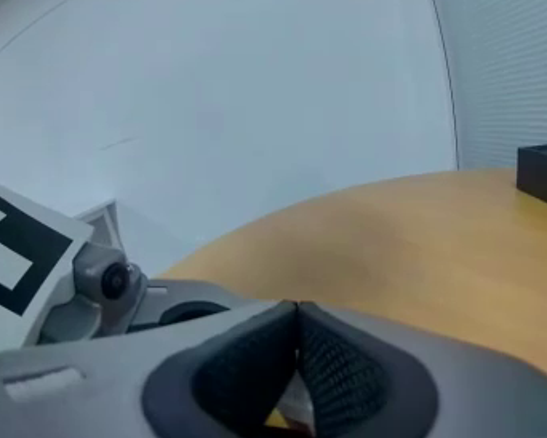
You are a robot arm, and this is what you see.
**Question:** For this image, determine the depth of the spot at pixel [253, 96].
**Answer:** 114.1 centimetres

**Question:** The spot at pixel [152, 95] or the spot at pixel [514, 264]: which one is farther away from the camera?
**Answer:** the spot at pixel [152, 95]

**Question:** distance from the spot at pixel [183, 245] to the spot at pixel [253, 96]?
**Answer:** 97.9 centimetres

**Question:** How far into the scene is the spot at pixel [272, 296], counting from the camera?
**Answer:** 27.1 centimetres

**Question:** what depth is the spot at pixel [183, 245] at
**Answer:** 148.8 centimetres

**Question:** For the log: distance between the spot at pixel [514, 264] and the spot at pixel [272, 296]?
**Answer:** 27.4 centimetres

